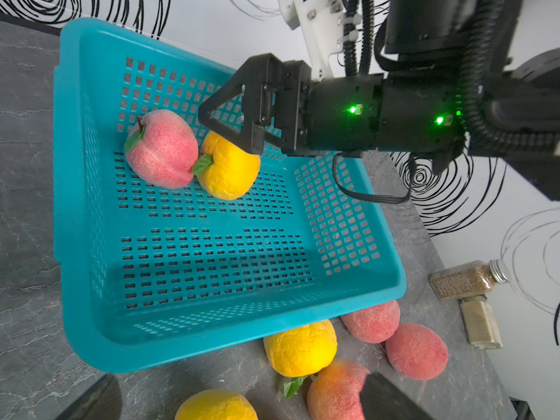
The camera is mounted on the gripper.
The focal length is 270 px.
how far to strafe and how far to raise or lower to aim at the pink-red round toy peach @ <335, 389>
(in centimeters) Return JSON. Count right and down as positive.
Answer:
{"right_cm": 10, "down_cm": 18}
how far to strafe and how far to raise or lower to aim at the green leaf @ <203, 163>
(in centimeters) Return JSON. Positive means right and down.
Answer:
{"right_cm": -4, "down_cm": -2}
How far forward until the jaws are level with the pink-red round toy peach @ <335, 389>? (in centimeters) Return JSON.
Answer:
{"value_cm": 12}
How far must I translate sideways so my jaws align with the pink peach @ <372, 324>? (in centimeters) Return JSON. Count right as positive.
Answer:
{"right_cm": 17}
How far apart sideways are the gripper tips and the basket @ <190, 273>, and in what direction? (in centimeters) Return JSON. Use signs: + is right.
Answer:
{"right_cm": -5}
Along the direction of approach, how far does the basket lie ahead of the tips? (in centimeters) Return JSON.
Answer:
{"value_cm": 18}
